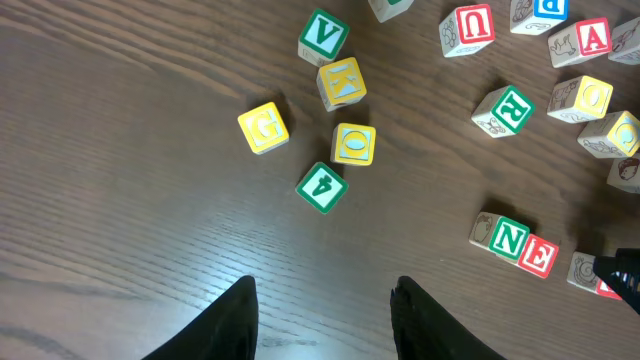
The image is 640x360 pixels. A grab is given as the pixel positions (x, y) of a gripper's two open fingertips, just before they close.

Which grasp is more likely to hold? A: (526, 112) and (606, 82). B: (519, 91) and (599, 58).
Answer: A

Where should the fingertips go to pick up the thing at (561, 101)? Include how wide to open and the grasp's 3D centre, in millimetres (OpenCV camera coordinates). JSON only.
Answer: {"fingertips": [[560, 134], [580, 72]], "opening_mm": 59, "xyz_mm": [225, -70, 291]}

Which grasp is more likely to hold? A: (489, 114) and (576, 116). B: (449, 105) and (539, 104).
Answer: B

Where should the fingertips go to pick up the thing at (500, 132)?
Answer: [[496, 158], [497, 69]]

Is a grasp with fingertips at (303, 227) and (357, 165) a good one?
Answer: No

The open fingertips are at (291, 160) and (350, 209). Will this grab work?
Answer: Yes

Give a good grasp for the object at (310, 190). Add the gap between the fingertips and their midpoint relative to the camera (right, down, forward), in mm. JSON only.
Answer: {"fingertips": [[295, 166], [343, 206]], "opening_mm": 53, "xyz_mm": [-2, 5, 271]}

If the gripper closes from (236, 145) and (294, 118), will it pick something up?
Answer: Yes

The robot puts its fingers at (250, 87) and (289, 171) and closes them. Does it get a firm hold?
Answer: Yes

